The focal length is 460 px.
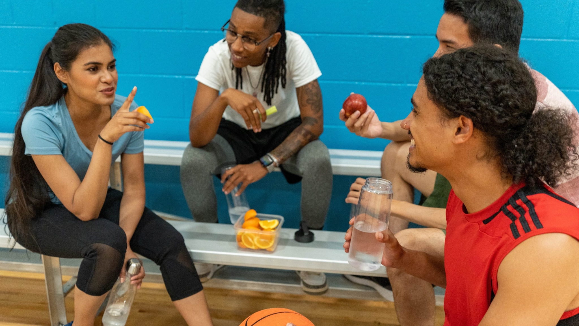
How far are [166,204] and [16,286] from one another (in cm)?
84

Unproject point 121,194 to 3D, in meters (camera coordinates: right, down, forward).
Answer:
(-0.66, 0.12, 1.81)

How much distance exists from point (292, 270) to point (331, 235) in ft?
1.19

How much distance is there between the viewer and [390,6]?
221 cm

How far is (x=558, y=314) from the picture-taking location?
837 millimetres

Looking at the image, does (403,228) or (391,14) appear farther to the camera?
(391,14)

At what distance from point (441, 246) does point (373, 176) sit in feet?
2.77

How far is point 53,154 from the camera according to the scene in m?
1.49

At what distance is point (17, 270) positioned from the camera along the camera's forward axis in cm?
215

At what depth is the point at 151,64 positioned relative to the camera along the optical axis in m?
2.41

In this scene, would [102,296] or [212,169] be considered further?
[212,169]

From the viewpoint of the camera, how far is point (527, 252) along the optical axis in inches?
32.6

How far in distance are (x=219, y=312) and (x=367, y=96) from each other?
4.19 ft

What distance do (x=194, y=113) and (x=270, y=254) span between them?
723mm

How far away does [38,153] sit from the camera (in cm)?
148

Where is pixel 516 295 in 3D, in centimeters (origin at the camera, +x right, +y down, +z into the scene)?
(41, 24, 83)

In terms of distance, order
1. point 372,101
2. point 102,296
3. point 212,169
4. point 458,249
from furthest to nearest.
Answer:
point 372,101, point 212,169, point 102,296, point 458,249

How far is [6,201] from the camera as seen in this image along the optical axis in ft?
5.44

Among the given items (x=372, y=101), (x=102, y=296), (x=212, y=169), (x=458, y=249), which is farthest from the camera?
(x=372, y=101)

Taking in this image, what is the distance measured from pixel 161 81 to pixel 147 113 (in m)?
1.01

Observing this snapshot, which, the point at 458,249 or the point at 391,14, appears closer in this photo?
the point at 458,249

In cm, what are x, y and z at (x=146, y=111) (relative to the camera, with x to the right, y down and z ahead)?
(-47, -17, 151)

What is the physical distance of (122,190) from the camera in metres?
2.06
